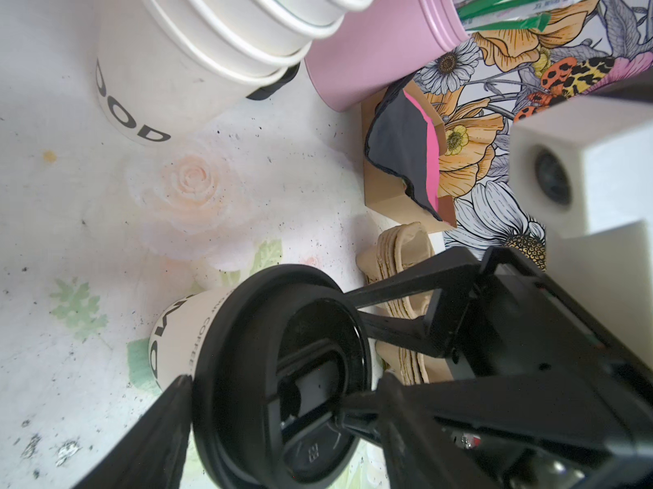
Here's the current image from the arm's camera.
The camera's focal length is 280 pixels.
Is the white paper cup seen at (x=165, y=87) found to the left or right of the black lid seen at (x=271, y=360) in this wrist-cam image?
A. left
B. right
A.
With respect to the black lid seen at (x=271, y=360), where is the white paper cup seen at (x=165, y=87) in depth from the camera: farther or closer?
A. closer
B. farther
B.
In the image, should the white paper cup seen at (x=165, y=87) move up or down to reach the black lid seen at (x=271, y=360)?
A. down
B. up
A.
